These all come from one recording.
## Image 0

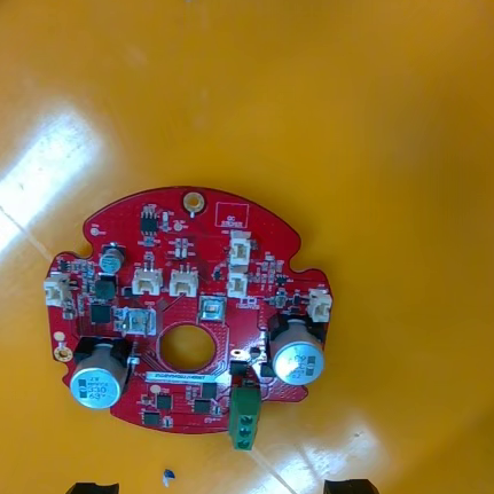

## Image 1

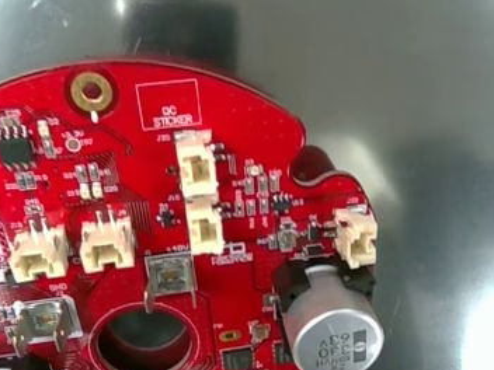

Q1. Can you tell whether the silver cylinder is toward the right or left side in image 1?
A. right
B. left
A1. A

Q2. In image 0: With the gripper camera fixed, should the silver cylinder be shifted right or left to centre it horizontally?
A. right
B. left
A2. A

